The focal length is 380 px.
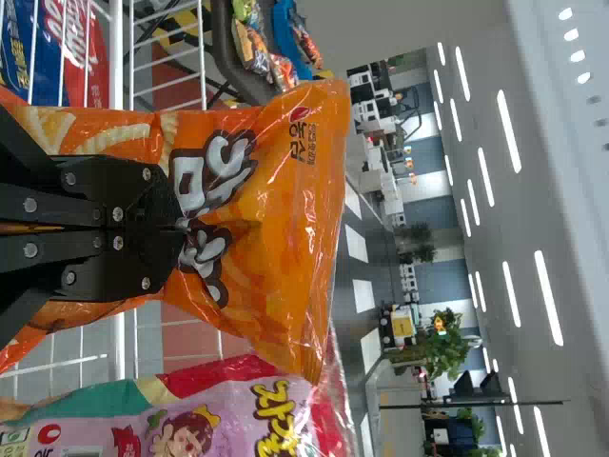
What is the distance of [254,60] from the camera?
1.136 meters

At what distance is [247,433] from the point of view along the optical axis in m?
0.223

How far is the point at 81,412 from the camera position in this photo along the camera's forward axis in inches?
8.74

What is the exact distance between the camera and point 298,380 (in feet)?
0.823

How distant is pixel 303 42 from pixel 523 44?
135.9 cm

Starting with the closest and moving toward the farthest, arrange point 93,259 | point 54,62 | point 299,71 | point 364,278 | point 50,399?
point 93,259 → point 50,399 → point 54,62 → point 299,71 → point 364,278

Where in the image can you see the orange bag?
(286, 229)

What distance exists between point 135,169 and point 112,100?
0.894 feet

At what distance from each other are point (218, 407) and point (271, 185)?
0.157 m

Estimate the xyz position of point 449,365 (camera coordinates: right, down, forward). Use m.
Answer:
(2.219, 2.194, 5.881)

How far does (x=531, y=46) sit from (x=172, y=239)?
0.258m

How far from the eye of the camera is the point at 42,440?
0.663ft

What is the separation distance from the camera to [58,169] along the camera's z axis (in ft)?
0.357

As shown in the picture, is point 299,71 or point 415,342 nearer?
point 299,71

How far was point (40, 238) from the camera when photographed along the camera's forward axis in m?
0.099

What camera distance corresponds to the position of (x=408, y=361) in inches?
234.13

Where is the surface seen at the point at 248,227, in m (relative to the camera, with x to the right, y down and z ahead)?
(-0.023, 0.000, 0.147)

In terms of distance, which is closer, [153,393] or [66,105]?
[153,393]
